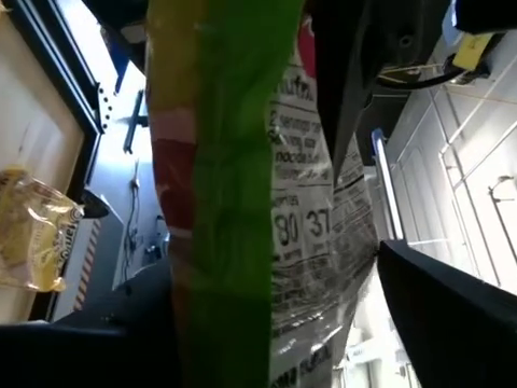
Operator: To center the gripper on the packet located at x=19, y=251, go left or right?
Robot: Looks like left.
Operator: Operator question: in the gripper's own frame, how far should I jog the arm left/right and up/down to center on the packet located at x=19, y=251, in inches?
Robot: It's 10.3 inches left and 4.8 inches down in the gripper's frame.
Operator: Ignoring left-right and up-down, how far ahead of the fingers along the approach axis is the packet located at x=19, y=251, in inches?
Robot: Approximately 8.3 inches.
